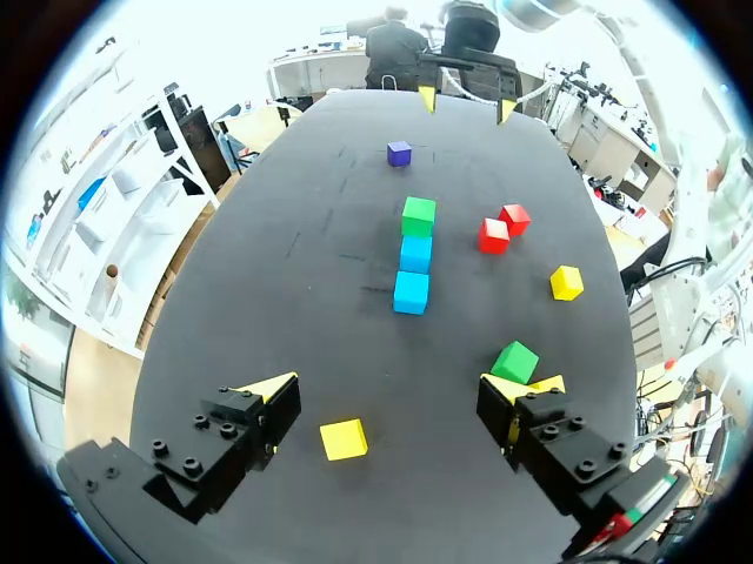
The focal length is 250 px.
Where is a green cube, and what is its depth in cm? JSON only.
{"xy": [419, 210], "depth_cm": 23.5}
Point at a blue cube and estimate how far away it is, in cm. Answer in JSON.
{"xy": [412, 287], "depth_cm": 22.9}
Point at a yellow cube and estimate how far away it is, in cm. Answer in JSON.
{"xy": [344, 440], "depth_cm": 16.5}
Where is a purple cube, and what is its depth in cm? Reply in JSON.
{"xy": [398, 152], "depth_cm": 34.2}
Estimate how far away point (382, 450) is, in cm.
18.5
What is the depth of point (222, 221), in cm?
31.6
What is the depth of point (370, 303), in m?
0.25
